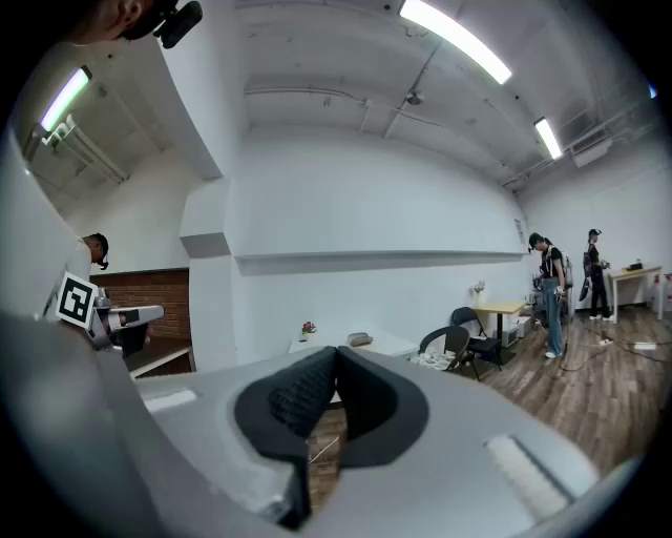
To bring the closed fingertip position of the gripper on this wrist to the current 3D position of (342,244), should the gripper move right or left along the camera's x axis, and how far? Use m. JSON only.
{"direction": "right", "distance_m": 0.054}

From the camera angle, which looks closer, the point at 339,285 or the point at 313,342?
the point at 313,342

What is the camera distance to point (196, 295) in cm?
102.2

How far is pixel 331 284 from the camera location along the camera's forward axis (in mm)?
1445

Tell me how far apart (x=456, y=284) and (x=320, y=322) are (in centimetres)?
173.5

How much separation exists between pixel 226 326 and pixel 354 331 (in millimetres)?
1095

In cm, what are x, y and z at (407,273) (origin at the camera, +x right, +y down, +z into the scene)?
(75.9, 7.1, 162.1)

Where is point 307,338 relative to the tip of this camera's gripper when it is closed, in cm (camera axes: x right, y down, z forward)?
(-24.2, 53.8, 112.1)

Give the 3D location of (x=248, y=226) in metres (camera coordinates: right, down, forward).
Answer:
(-0.758, -0.346, 1.226)

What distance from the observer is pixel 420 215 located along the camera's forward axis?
1597mm

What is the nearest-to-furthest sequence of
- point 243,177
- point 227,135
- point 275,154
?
point 227,135
point 243,177
point 275,154

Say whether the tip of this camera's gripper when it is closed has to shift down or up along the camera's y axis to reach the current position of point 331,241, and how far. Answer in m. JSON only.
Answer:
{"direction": "up", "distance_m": 0.275}

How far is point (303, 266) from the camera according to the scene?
55.99 inches

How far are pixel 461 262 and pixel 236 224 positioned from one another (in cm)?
263.5

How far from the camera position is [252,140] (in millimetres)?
1374

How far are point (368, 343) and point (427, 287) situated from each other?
3.463 feet

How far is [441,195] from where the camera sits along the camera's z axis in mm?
1746

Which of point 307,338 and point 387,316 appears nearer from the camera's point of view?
point 307,338

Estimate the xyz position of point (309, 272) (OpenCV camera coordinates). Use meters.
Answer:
(-0.255, 0.051, 1.422)

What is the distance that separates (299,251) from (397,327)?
1205 mm

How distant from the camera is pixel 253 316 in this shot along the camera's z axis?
1267mm

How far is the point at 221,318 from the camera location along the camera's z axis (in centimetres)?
103.8

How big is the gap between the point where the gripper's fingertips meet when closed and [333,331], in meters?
1.380

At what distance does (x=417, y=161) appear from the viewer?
178.0 cm

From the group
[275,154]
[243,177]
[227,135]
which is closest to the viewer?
[227,135]

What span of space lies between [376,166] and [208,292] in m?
2.069

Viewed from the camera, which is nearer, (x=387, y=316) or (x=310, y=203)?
(x=310, y=203)
